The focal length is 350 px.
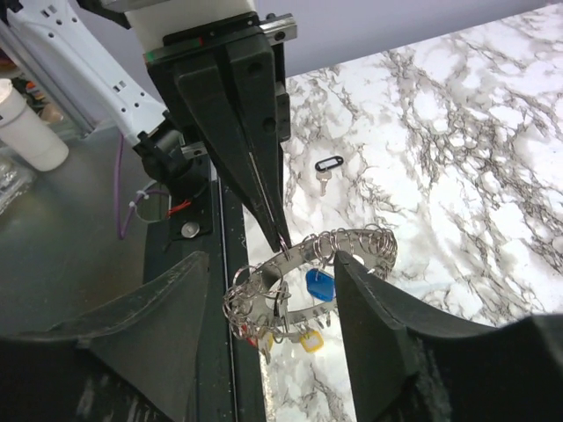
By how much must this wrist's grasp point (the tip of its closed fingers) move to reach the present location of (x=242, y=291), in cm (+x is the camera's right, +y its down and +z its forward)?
(-2.1, 3.1, 7.3)

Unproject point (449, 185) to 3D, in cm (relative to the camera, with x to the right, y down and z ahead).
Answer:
(24.4, -4.0, 50.5)

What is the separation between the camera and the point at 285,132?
249 millimetres

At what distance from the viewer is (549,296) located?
39.4 cm

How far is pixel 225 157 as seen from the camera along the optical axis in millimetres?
195

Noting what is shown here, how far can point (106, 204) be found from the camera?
24.73 inches

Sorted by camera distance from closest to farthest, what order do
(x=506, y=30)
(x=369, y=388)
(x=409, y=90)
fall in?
(x=369, y=388)
(x=409, y=90)
(x=506, y=30)

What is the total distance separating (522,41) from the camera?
0.654 meters

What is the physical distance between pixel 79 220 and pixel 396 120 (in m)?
0.591

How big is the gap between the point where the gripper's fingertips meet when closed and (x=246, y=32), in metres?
0.111

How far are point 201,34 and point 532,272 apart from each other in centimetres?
44.9

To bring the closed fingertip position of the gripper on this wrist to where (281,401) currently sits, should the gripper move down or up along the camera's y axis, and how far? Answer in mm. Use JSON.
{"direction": "down", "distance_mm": 194}

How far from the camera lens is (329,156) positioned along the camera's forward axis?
58.7 centimetres

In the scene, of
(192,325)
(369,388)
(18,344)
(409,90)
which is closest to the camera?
(18,344)

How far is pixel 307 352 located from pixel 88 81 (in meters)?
0.433

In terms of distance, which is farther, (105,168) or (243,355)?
(105,168)

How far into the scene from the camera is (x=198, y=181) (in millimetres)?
573

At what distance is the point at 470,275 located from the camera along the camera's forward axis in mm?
426

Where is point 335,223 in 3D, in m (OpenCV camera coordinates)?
(0.076, 0.016, 0.509)

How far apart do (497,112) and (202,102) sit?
56.7 centimetres

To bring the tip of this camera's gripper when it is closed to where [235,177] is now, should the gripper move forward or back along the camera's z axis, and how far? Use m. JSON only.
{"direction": "forward", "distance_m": 0.052}

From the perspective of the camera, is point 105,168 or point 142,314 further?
point 105,168

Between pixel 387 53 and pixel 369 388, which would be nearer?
pixel 369 388

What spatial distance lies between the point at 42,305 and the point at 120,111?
32.8 cm

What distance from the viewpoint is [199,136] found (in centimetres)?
22.6

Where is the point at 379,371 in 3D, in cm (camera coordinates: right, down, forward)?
(2.2, 3.6, 7.8)

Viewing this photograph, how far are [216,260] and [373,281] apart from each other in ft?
1.415
